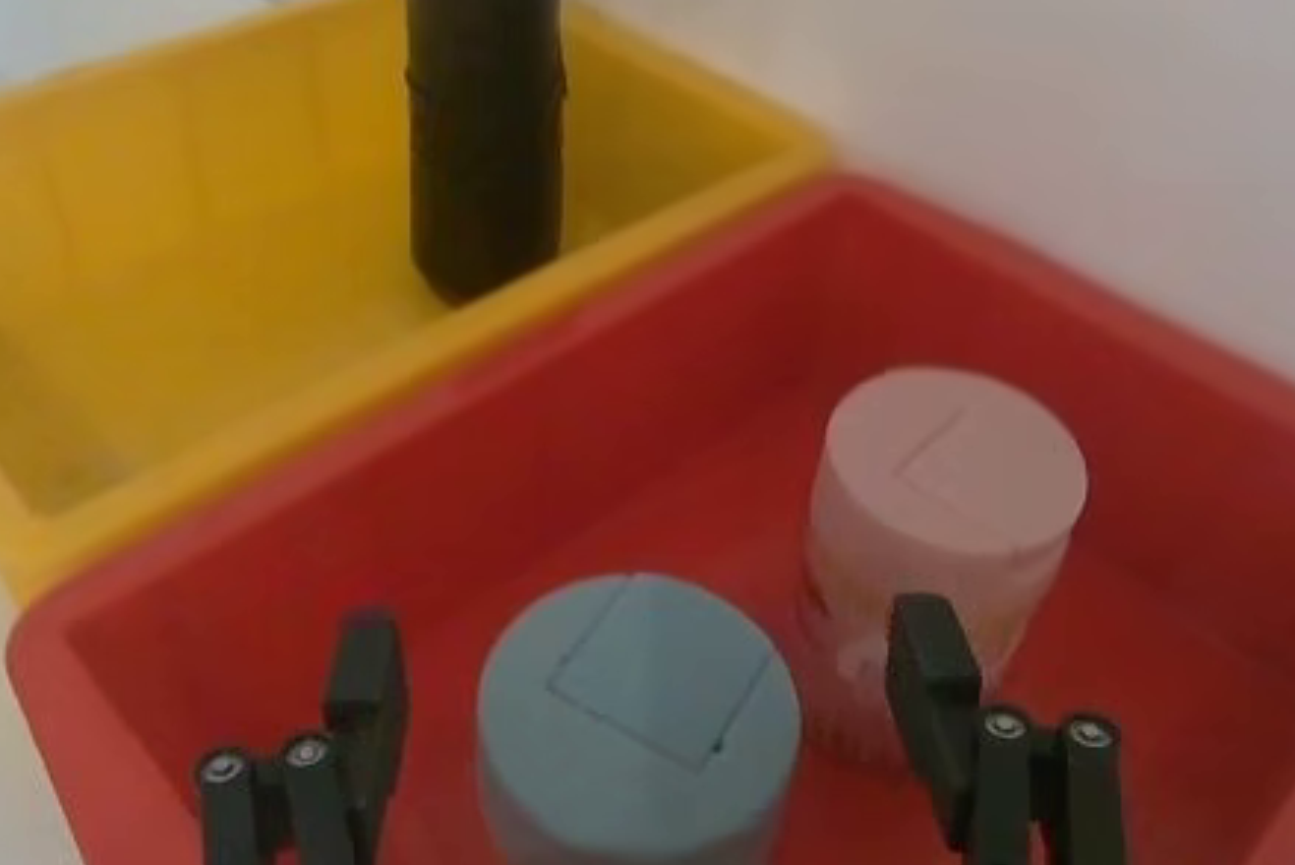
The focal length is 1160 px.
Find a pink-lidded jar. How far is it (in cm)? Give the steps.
Pixel: (951, 479)
Opposite edges: (805, 541), (1041, 593)
Size in the image = sqrt((1041 - 805)^2 + (593 - 541)^2) = 242 px
True size: about 4.5 cm
Depth = focal length * true size / size in the image = 1160 * 4.5 / 242 = 21.6 cm
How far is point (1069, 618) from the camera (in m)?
0.284
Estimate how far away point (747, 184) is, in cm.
31.1
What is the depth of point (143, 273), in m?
0.375
